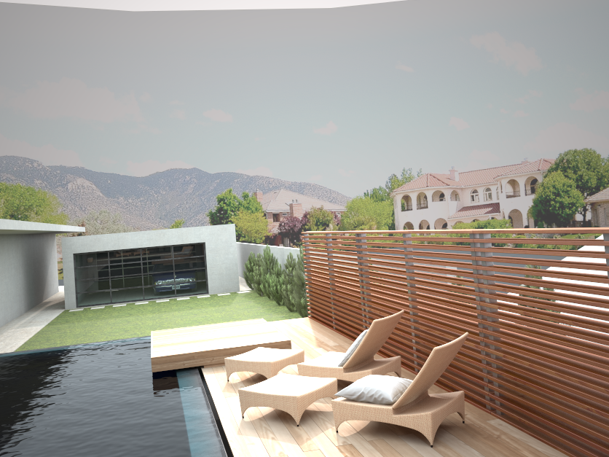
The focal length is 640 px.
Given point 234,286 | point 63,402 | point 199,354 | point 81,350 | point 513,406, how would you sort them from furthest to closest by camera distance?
point 234,286 → point 81,350 → point 199,354 → point 63,402 → point 513,406

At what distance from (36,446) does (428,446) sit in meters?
3.78

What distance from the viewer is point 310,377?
278 inches

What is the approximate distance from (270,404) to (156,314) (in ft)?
50.3

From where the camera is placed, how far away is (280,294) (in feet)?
67.3

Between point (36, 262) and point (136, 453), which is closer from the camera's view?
point (136, 453)

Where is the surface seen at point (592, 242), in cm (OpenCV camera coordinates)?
(202, 10, 453)

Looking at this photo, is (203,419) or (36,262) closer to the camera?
(203,419)

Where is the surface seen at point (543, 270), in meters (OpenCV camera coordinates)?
(1.95, 0.34, 5.30)

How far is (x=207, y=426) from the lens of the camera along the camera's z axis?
21.8ft

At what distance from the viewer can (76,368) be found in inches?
398

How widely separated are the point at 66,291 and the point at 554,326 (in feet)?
75.6

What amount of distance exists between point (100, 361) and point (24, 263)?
667 inches

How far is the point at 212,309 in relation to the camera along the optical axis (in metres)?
21.3

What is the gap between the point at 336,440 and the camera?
5874 mm

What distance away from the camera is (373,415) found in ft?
19.1

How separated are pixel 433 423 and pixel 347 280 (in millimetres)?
4953

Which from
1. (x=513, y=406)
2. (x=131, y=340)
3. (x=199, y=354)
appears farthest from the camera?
(x=131, y=340)

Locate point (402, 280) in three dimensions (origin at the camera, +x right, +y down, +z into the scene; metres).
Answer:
(1.22, 0.64, 8.09)

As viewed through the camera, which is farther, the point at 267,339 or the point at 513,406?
the point at 267,339

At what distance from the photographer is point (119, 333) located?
57.6ft

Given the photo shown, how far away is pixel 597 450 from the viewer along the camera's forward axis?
4.86 metres

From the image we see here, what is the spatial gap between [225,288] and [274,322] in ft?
45.7
